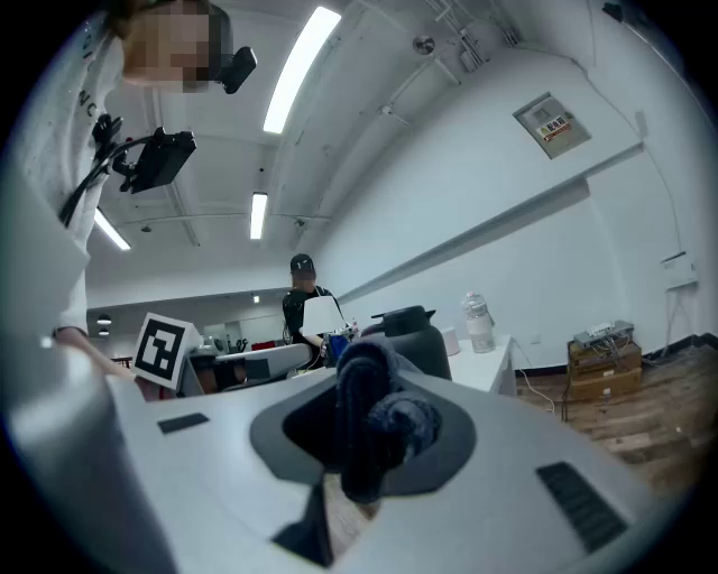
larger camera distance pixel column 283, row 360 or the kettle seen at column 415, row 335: The kettle seen at column 415, row 335.
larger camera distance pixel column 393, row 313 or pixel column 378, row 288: Pixel column 378, row 288.
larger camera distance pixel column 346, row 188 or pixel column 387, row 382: Pixel column 346, row 188.
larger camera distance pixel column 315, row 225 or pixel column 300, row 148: Pixel column 315, row 225.
